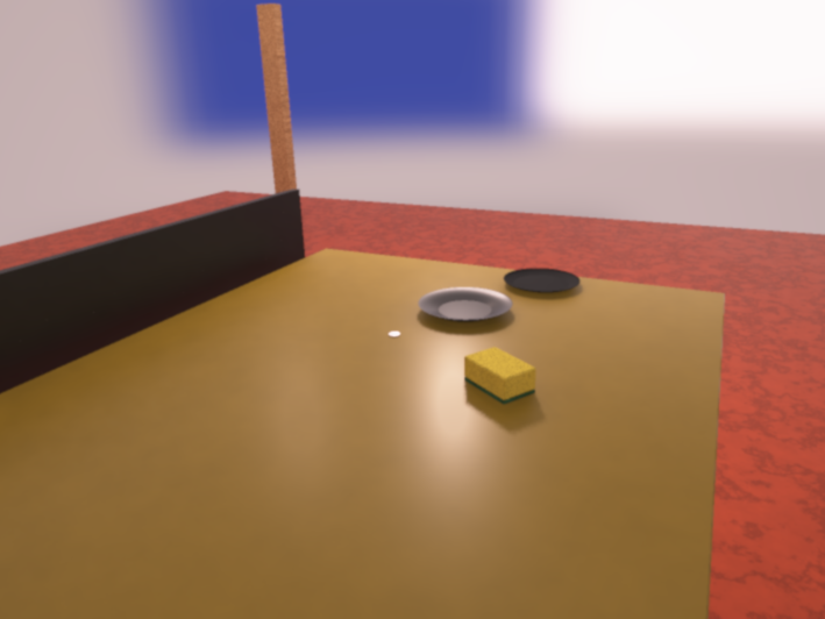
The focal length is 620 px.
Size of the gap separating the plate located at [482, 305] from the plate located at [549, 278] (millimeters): 60
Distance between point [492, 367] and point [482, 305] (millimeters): 343
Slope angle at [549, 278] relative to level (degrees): 2
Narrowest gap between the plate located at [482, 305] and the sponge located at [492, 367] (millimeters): 164
